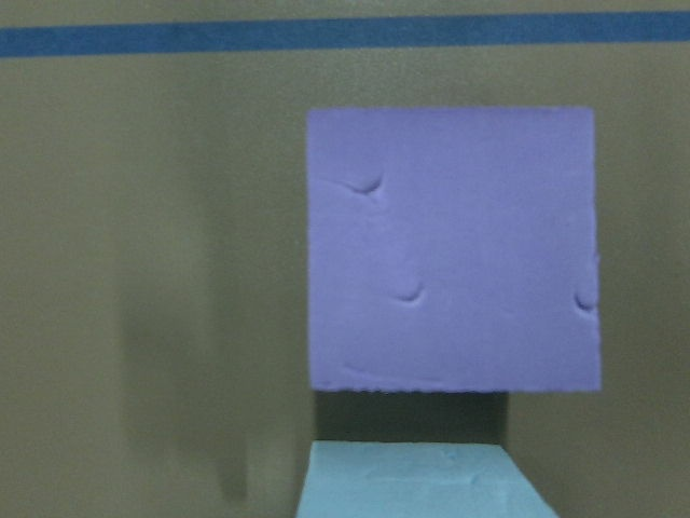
Question: In this photo, does pixel (304,376) lie less than 300 mm from the point the shot was taken from? Answer yes or no.
Answer: yes

Question: Measure pixel (138,327) to pixel (562,235), straight line.
Answer: 133 mm

Question: what is distance of pixel (355,332) to the camera
Answer: 104 mm

Question: Guess how far pixel (100,17) is from the lens.
Answer: 167 mm

Question: Find the distance between pixel (368,330) and the camera.
Answer: 104 mm

Question: So which is further, pixel (138,327) or pixel (562,235)?
Answer: pixel (138,327)

